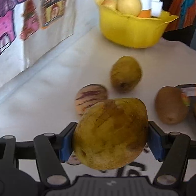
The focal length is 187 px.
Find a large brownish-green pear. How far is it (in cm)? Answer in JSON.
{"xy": [111, 132], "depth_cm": 11.3}
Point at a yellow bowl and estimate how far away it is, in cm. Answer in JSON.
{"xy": [129, 29], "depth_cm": 41.1}
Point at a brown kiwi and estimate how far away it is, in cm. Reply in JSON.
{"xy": [170, 109], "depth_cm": 25.1}
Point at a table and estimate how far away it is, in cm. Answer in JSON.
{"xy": [49, 86], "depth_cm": 29.3}
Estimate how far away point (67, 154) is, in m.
0.11
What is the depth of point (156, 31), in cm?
42.9
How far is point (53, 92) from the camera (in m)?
0.28
